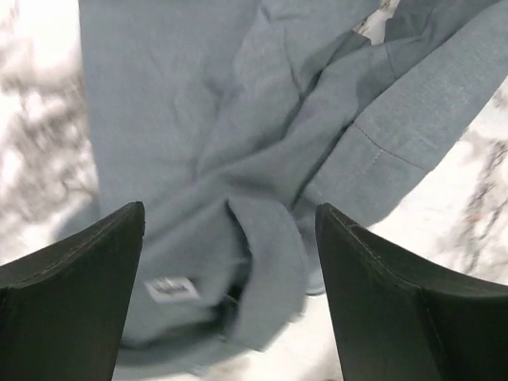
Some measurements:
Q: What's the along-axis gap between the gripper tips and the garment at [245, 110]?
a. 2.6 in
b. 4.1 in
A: b
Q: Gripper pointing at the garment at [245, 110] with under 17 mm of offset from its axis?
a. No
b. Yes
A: a
